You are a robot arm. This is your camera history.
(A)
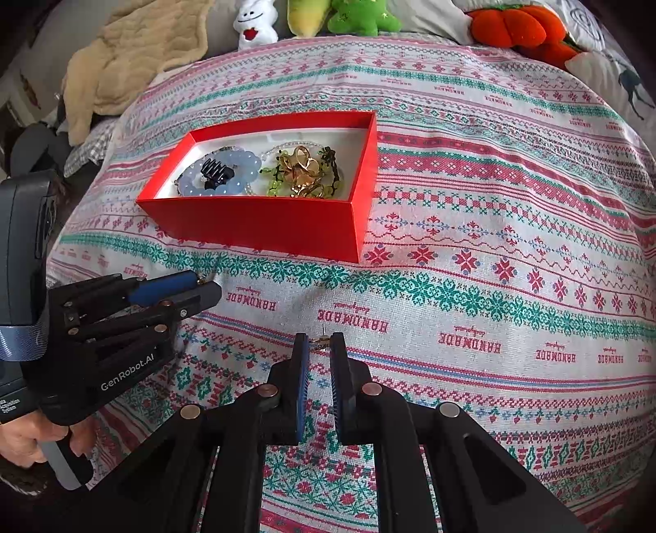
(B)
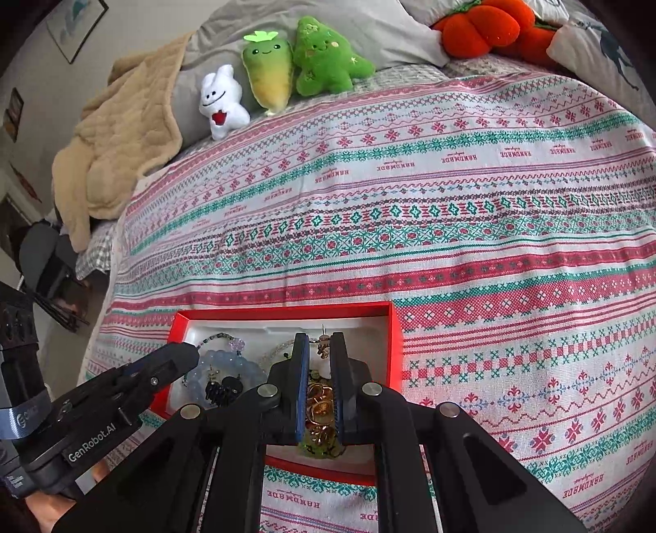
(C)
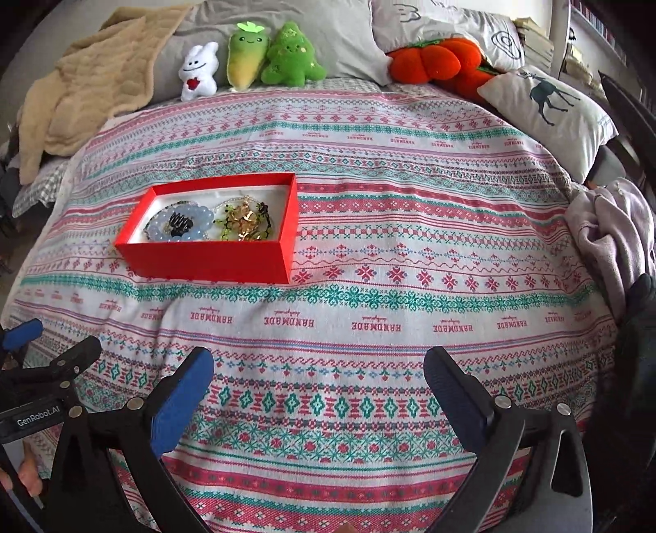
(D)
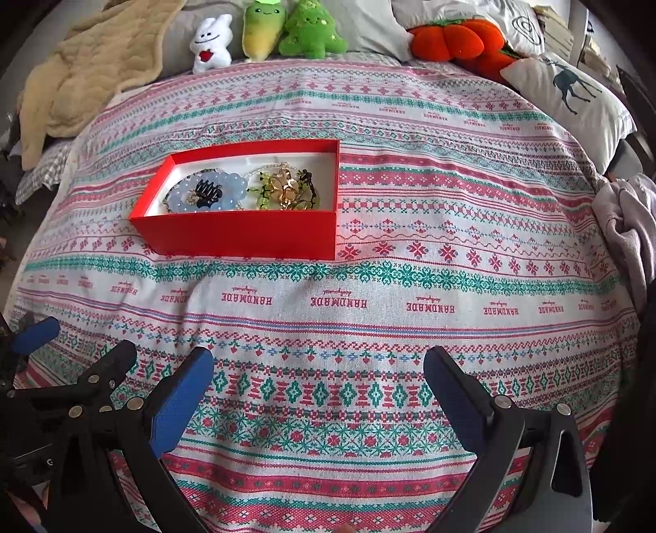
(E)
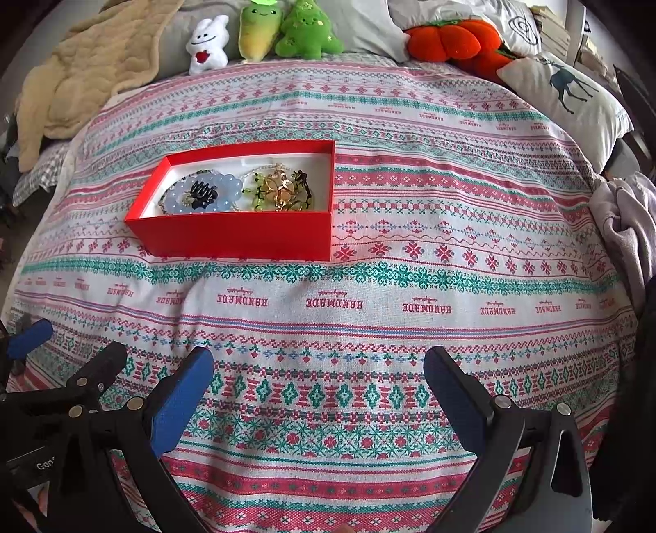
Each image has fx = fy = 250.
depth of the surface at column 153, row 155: 11 inches.
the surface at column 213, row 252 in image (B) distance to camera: 11 inches.
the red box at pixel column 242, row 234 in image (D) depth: 7 inches.
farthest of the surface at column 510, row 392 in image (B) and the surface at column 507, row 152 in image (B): The surface at column 507, row 152 in image (B).
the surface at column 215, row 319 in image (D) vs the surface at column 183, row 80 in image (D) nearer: The surface at column 215, row 319 in image (D).
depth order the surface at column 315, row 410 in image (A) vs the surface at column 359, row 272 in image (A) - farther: The surface at column 359, row 272 in image (A).
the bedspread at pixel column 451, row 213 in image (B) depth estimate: 8 inches.
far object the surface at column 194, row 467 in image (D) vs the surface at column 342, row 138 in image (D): The surface at column 342, row 138 in image (D).
